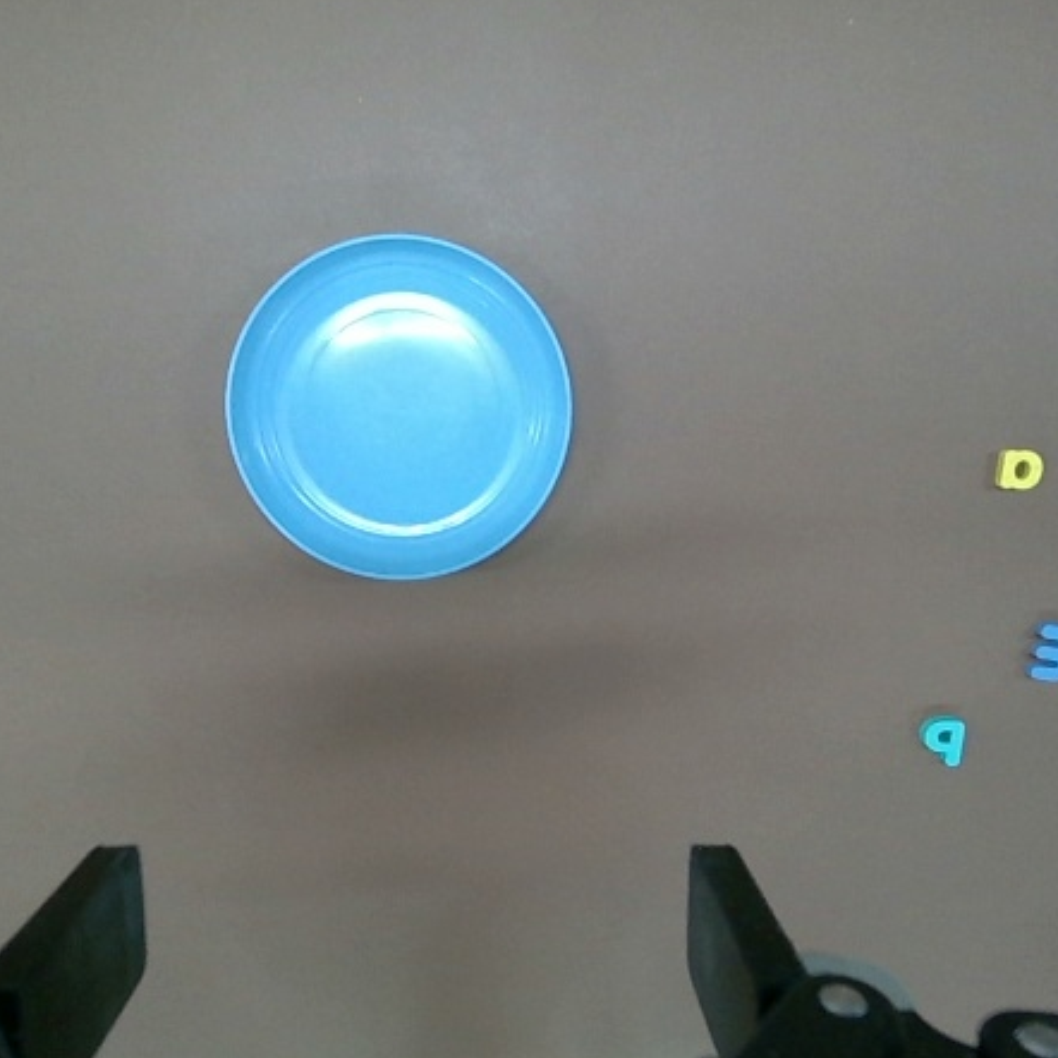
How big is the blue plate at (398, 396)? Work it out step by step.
Real size ≈ 19.8 cm
Edge pixels: (226, 406), (570, 406)
Size in the image = 570 − 226 = 344 px
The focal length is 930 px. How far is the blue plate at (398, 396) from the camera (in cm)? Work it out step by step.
Depth = focal length × real size / size in the image = 930 × 19.8 / 344 = 53.5 cm
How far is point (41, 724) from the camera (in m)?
0.58
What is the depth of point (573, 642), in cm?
58.2
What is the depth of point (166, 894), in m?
0.60
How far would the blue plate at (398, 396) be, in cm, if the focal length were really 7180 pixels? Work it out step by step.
Depth = focal length × real size / size in the image = 7180 × 19.8 / 344 = 413.3 cm
